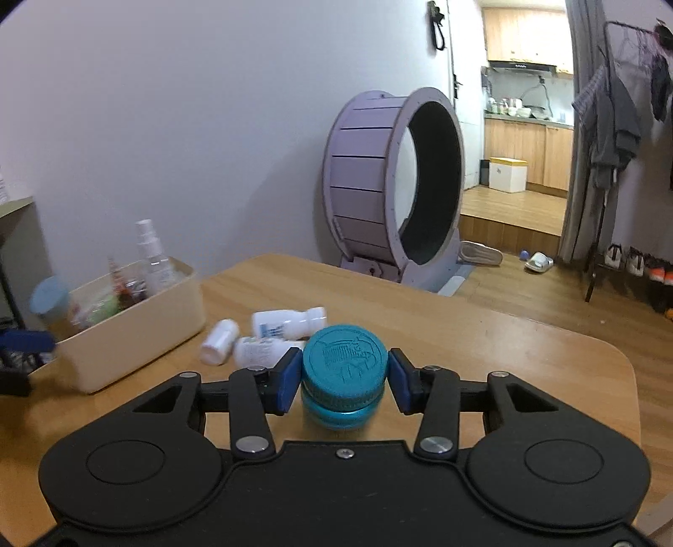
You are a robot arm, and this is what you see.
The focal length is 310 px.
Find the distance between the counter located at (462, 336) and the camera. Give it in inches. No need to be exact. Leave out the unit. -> 12
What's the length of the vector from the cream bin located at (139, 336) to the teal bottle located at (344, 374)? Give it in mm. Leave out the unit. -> 247
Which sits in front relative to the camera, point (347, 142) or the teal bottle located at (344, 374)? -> teal bottle located at (344, 374)
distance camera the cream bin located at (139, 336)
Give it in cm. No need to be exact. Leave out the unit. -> 27
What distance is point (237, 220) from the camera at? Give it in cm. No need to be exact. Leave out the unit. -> 103
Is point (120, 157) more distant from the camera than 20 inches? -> yes
